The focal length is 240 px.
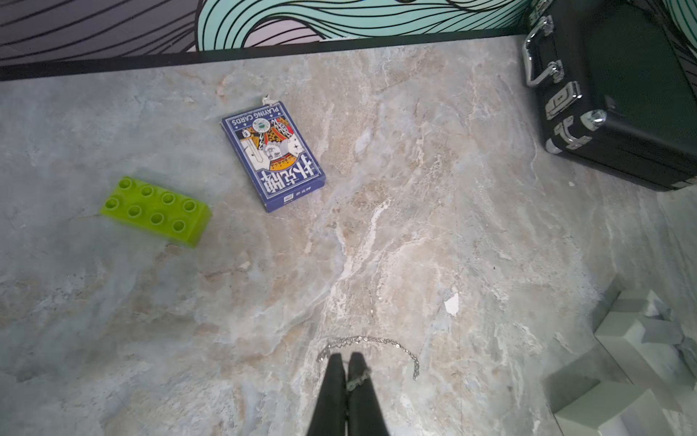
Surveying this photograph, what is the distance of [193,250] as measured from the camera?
0.200 metres

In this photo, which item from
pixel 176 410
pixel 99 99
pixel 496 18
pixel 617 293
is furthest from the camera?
pixel 496 18

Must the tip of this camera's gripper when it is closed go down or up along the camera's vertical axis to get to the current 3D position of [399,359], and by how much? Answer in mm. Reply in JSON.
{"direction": "down", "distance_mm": 57}

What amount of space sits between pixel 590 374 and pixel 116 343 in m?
0.411

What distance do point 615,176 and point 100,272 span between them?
0.593m

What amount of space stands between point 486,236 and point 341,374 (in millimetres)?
243

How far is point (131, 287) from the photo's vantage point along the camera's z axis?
0.600 ft

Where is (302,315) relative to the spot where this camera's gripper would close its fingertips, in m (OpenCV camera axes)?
(-0.034, 0.021, 0.106)

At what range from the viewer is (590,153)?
0.310m

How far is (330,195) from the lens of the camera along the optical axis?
0.794 ft

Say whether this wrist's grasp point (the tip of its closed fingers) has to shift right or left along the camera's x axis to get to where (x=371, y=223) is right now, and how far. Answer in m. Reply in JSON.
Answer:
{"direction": "right", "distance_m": 0.027}

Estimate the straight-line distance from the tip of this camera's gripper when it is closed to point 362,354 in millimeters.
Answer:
118

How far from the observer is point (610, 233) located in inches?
12.01

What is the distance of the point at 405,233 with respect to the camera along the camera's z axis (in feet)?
0.805

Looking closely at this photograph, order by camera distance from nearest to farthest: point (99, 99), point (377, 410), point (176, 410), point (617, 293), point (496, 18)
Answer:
point (377, 410) < point (176, 410) < point (99, 99) < point (617, 293) < point (496, 18)

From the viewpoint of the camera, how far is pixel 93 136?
214 millimetres

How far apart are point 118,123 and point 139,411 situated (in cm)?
22.2

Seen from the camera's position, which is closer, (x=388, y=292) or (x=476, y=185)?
(x=388, y=292)

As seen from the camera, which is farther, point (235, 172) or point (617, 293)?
point (617, 293)

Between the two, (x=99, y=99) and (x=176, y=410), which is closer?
(x=176, y=410)

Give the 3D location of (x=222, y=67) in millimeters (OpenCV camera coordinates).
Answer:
(-132, -158, 266)

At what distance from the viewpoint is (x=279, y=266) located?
0.210 m

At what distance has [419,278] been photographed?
0.232 metres

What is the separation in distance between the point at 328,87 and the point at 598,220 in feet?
1.214

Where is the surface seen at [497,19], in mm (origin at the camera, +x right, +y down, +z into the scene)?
(267, -332, 425)

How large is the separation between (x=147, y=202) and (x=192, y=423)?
15.1 centimetres

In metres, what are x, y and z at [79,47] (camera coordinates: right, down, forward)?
(-0.260, -0.162, 0.240)
